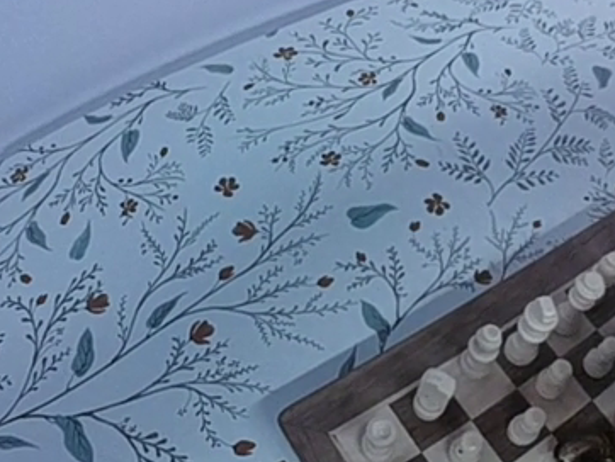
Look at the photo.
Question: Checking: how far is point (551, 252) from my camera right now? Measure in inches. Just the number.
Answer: 12.7

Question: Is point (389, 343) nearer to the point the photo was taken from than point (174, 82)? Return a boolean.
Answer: true

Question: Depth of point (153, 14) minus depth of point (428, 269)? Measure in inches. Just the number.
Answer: 4.2

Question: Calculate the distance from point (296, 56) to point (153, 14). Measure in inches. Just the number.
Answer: 5.0

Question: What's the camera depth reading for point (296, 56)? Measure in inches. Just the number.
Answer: 18.5

